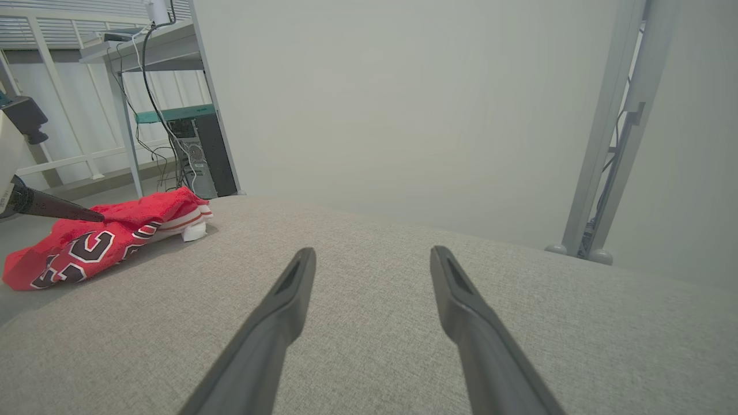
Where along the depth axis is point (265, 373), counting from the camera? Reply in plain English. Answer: Roughly 6.5 cm.
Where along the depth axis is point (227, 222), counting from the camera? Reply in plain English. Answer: Roughly 41.3 cm.
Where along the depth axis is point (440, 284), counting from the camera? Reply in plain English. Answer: Roughly 8.9 cm.
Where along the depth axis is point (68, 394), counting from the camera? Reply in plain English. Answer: Roughly 17.5 cm.
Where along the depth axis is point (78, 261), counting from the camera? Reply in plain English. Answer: Roughly 28.3 cm.
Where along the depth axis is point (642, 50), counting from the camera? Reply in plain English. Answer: Roughly 39.3 cm.
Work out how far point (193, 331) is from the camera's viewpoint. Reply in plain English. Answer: 21.3 cm.
